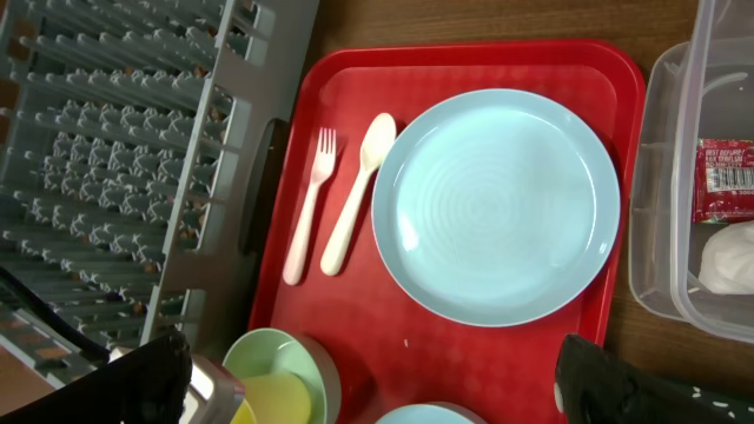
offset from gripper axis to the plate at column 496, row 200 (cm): right 9.6, down 4.7
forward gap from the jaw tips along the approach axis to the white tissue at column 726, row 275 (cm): 11.4
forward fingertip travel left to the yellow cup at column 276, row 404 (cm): 13.1
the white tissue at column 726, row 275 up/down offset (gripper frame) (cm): down 5.4
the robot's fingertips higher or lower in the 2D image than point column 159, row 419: higher
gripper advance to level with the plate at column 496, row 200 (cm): 20.7
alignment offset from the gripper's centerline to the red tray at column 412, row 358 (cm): right 3.2, down 17.4
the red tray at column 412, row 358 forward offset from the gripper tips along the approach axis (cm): 16.8
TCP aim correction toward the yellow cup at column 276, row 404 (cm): left 7.5, down 18.5
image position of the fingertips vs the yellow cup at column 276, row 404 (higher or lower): higher
